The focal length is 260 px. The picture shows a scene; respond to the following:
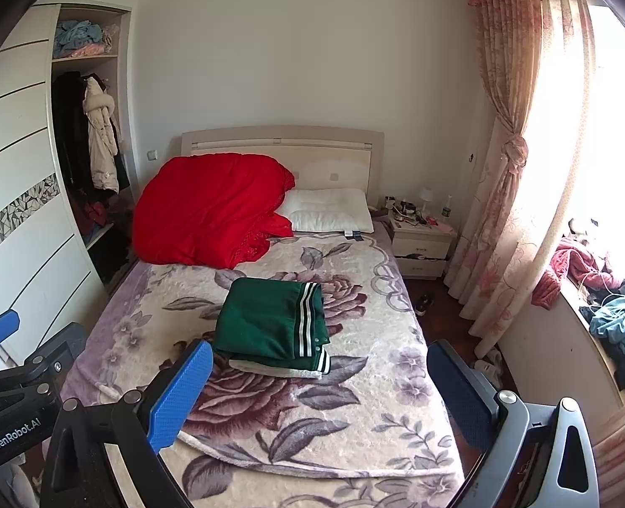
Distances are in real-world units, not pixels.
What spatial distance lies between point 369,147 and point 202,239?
1317 millimetres

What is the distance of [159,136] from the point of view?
1.630 metres

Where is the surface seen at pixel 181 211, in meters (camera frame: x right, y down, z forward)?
(-0.714, -0.238, 1.287)

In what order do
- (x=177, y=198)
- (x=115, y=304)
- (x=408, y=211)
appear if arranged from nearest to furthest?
1. (x=115, y=304)
2. (x=177, y=198)
3. (x=408, y=211)

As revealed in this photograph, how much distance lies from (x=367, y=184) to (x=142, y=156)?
1.848m

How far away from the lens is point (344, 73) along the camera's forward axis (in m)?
1.465

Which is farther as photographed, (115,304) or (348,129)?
(348,129)

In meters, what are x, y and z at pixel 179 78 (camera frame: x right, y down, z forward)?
(-0.961, -1.286, 1.378)

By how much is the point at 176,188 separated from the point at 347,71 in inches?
53.30

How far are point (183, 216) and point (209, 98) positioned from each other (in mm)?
933

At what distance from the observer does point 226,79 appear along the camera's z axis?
56.67 inches

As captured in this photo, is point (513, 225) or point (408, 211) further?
point (408, 211)

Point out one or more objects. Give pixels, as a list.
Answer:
- nightstand (422, 242)

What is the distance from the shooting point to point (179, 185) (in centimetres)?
136.1

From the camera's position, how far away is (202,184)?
1.380m

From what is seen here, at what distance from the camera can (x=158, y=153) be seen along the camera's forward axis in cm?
171.1

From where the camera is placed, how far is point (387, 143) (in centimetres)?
177.9

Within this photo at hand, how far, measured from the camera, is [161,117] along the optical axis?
1.541 meters
